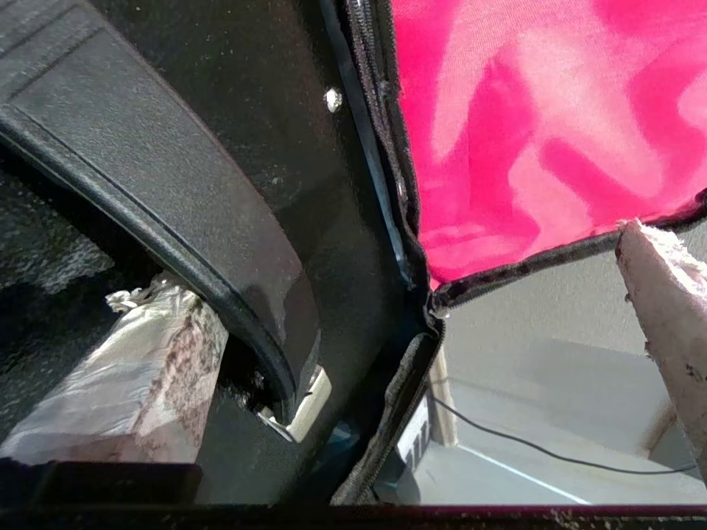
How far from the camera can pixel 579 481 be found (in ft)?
2.131

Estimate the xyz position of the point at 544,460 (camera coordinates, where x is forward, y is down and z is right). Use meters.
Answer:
(0.660, 0.286, 0.278)

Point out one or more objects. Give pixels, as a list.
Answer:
- curved black handle (169, 191)
- case (14, 221)

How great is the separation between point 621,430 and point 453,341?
8.32 inches

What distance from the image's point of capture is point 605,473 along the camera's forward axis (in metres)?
0.589

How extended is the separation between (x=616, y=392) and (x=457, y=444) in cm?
38.8

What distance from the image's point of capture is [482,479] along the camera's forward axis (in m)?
0.739

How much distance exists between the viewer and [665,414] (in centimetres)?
43.9

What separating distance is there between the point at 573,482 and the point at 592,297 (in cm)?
42.2

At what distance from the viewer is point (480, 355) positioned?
55.0 centimetres

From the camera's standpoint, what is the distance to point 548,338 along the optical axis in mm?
458

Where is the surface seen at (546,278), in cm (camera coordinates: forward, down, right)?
(40.7, 1.2, 17.3)

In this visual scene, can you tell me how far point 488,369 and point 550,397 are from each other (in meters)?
0.077

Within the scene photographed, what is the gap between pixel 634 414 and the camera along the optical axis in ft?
1.519

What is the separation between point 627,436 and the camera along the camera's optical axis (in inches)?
19.57

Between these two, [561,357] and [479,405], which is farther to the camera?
[479,405]
